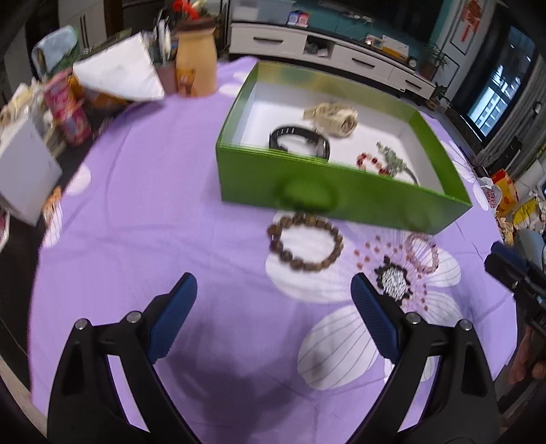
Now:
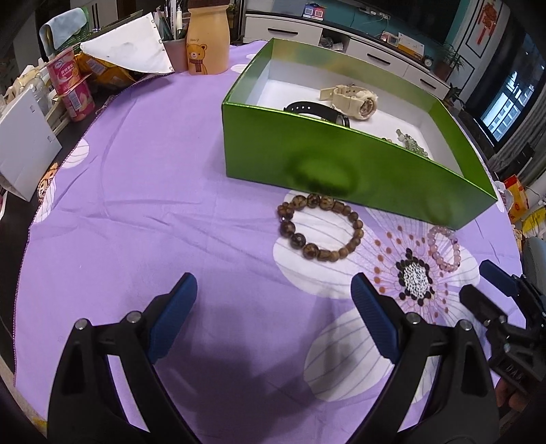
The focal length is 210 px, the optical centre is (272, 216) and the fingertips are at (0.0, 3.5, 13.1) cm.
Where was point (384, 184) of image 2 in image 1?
[363, 201]
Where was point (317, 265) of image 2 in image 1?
[303, 275]
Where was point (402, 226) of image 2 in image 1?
[380, 237]
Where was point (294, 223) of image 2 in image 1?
[282, 241]
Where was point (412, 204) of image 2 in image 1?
[390, 215]
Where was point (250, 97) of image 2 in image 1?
[239, 127]
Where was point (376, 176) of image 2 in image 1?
[352, 196]
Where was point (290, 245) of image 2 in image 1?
[279, 259]
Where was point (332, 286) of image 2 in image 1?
[317, 292]
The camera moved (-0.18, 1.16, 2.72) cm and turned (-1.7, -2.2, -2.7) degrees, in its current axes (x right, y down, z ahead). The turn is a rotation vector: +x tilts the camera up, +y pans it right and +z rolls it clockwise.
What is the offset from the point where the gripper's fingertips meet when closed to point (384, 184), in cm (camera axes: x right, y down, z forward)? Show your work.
In image 1: (363, 201)
Lens distortion: too large to triangulate
Depth by eye ≈ 14.9 cm
Right of the camera ≈ 8.9 cm
Down from the camera ≈ -2.5 cm
Offset = (right, down, depth) − fingertips = (8.9, -2.5, 14.9) − (0.0, 3.5, 13.1) = (8.9, -6.0, 1.8) cm
Between the fingers? no
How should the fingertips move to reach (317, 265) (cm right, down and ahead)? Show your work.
In image 1: (303, 275)
Lens distortion: small
Without the rotation = (303, 275) rotated by (1.7, 2.2, 2.7) degrees = (308, 270)
Shift in x = 308 − 317 = -9 px, too small to triangulate
Depth by eye ≈ 14.8 cm
Right of the camera = (x − centre x) × depth ÷ focal length = (317 − 272) × 14.8 ÷ 210 = 3.2 cm
Down from the camera = (y − centre y) × depth ÷ focal length = (265 − 216) × 14.8 ÷ 210 = 3.5 cm
Offset = (right, down, depth) − fingertips = (3.2, 3.5, 14.8) − (0.0, 3.5, 13.1) = (3.2, 0.0, 1.7) cm
Between the fingers? no
